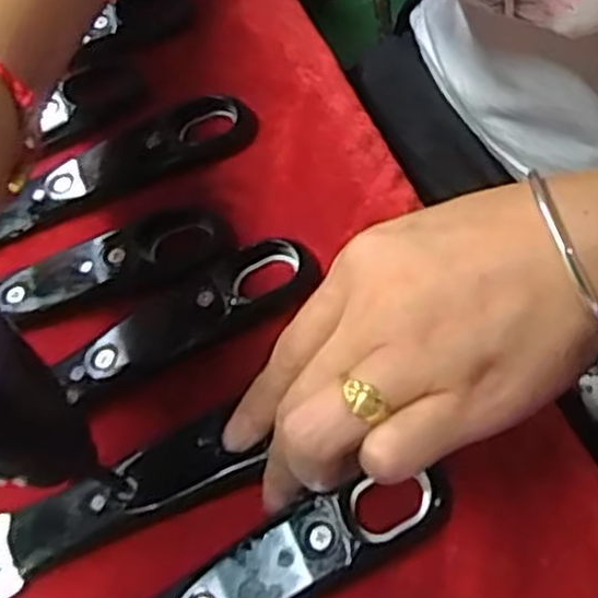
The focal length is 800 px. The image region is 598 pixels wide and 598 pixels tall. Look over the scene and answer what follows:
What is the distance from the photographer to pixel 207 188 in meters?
0.349

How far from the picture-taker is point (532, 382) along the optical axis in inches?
8.76

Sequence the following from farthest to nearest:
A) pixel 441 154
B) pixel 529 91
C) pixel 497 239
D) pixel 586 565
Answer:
pixel 441 154 → pixel 529 91 → pixel 586 565 → pixel 497 239

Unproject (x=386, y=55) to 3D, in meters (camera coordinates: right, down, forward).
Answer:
(0.055, -0.155, 0.491)

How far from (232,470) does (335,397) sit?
7.8 centimetres

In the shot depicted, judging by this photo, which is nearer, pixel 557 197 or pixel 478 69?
pixel 557 197

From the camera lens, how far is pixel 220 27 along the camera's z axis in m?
0.390

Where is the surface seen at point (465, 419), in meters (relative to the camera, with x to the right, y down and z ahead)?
(0.045, 0.032, 0.221)

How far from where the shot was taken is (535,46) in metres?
0.323

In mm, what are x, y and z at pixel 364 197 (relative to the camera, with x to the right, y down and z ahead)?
(28, -43, 333)

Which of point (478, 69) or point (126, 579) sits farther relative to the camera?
point (478, 69)

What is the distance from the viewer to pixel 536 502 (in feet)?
0.898

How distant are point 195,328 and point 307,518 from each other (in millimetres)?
84

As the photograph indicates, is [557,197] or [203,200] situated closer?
[557,197]

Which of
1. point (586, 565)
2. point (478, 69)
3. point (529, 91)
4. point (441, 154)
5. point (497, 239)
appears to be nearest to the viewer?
point (497, 239)

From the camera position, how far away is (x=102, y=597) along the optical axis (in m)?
0.288

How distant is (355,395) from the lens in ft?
0.724

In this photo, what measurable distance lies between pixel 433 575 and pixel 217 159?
19.0cm

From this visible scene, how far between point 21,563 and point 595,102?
0.872 ft

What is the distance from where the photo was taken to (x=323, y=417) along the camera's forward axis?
0.223 meters

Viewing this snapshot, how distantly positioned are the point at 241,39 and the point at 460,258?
0.207m

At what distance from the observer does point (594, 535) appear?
0.269 m

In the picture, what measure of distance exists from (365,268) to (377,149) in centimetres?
13.0
